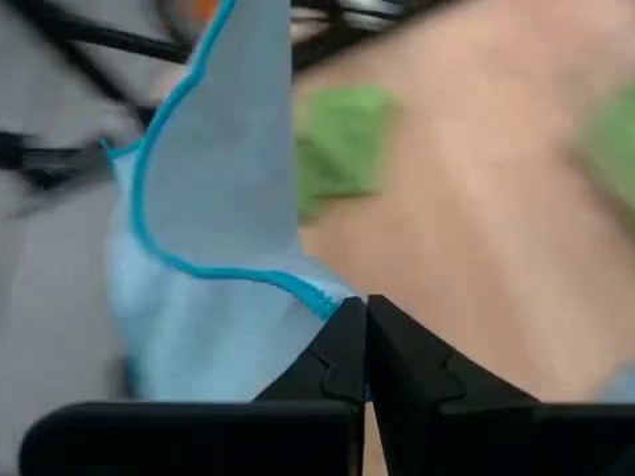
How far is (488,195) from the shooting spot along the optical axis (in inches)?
18.76

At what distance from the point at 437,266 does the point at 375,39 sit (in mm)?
402

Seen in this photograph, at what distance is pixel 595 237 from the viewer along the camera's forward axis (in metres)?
0.416

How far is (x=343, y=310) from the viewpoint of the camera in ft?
0.314

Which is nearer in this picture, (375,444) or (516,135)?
(375,444)

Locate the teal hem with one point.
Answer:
(323, 299)

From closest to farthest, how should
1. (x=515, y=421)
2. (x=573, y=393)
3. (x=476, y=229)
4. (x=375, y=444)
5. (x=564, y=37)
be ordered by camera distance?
(x=515, y=421)
(x=573, y=393)
(x=375, y=444)
(x=476, y=229)
(x=564, y=37)

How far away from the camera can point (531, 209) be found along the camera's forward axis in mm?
452

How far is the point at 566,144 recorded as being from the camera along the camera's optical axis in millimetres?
472

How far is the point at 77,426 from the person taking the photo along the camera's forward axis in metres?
0.035

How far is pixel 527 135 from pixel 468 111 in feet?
0.262

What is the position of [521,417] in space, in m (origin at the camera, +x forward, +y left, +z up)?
(0.037, -0.018, -0.016)

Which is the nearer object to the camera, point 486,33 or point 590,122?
point 590,122

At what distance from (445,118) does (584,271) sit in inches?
9.89

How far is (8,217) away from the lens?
7.703ft

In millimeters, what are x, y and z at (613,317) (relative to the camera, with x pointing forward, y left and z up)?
(378, -264, -72)

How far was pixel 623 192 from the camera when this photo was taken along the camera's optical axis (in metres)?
0.406

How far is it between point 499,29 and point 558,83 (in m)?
0.132
